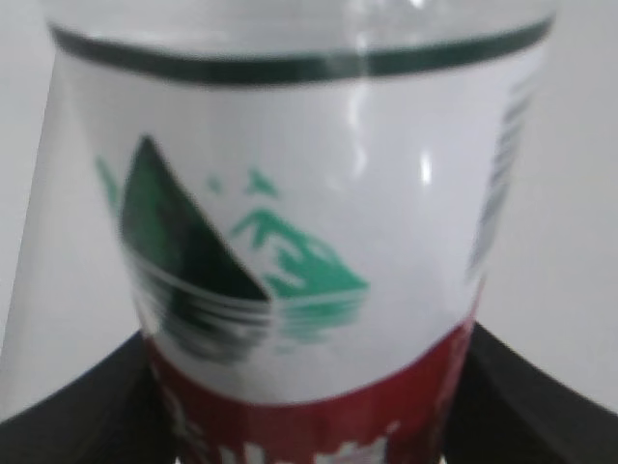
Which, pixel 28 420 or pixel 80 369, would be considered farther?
pixel 80 369

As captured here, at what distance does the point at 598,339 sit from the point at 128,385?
326 millimetres

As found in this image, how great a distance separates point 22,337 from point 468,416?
40.4 cm

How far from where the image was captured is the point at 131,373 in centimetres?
8.1

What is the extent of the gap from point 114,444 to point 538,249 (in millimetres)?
318

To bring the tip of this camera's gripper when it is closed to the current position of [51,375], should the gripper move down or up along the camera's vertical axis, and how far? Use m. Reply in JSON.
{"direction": "down", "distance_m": 0.102}

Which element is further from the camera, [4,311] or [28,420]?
[4,311]

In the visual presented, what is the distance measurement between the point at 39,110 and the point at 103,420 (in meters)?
0.415

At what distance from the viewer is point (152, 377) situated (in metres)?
0.085

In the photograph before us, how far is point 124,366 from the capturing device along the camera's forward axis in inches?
3.29

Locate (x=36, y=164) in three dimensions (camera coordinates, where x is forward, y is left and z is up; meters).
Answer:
(0.411, 0.236, 0.043)

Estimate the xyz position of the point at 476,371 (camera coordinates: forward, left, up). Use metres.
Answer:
(0.087, -0.030, -0.029)

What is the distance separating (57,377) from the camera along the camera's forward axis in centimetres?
37.9

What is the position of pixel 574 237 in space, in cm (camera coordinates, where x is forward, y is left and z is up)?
(32.5, -17.9, -1.6)

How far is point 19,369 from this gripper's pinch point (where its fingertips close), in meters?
0.366

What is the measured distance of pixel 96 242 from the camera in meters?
0.396

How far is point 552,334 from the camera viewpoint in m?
0.318

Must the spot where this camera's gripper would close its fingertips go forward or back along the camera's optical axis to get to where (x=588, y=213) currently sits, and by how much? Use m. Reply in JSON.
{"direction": "forward", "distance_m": 0.205}

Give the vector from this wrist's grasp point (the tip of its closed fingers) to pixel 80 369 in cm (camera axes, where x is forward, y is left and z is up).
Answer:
(25.9, 18.2, -9.8)

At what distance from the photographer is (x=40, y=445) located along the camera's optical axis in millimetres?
61

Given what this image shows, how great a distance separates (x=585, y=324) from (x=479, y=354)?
276 millimetres

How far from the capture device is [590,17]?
0.341 meters

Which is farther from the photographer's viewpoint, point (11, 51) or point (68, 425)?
point (11, 51)

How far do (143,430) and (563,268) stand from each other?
314mm

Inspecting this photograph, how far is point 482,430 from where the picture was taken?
0.084m
